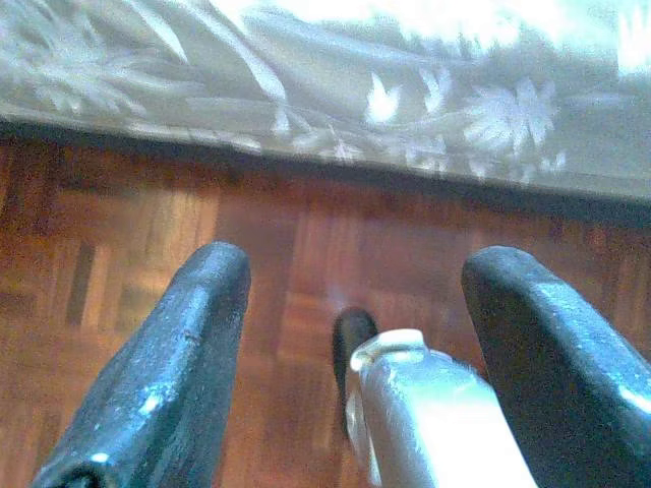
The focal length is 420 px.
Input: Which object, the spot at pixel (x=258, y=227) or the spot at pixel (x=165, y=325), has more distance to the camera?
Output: The spot at pixel (x=258, y=227).
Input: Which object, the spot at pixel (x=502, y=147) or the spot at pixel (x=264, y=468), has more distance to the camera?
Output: The spot at pixel (x=264, y=468).
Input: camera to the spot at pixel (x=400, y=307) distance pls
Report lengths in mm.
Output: Roughly 657 mm.
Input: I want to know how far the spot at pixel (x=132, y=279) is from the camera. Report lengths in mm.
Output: Roughly 642 mm.
